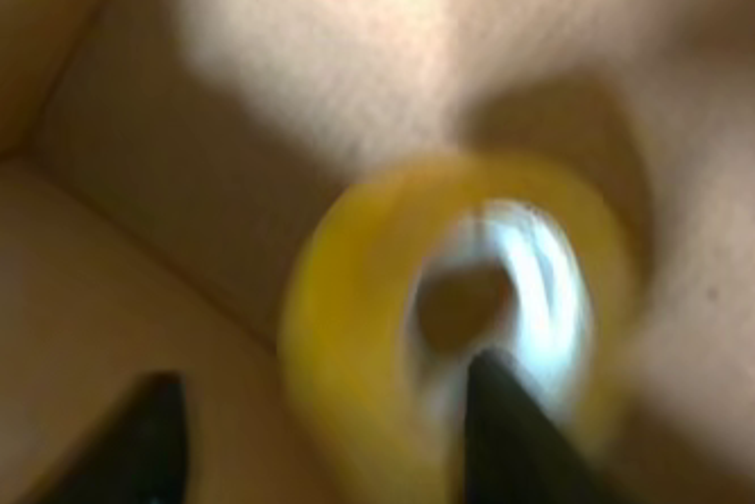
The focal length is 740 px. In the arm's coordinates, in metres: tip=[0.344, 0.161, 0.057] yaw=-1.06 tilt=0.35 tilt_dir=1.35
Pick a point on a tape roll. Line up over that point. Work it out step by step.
Tape roll: pixel (465, 255)
Spot straight below the gripper: (364, 305)
Error right in the picture: about 0.017 m
Error up in the picture: about 0.005 m
Picture right, in the arm's axes = (cos(yaw), sin(yaw)) = (cos(-1.06), sin(-1.06)) = (0.489, -0.872)
Picture up, in the arm's axes = (-sin(yaw), cos(yaw)) = (0.872, 0.489)
Move = error right * picture right + error up * picture up = 0.017 * (0.489, -0.872) + 0.005 * (0.872, 0.489) = (0.013, -0.012) m
Target = tip + move = (0.344, 0.161) + (0.013, -0.012) = (0.357, 0.149) m
Distance to move = sqrt(0.013^2 + (-0.012)^2) = 0.018 m
Lined up to begin with (within 0.02 m)? 0.018 < 0.02, so yes
